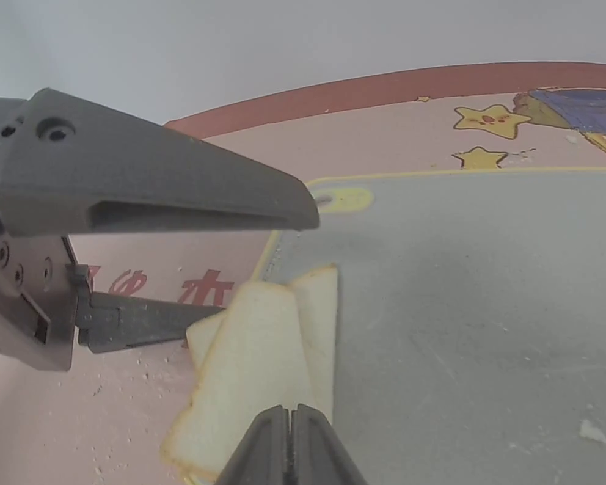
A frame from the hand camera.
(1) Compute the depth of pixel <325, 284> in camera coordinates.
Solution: 14.3 centimeters
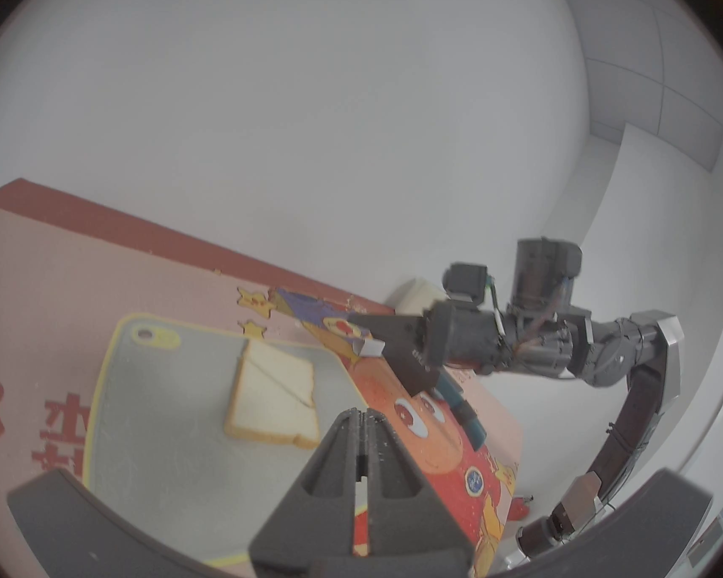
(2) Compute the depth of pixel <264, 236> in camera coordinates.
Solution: 40.7 centimeters
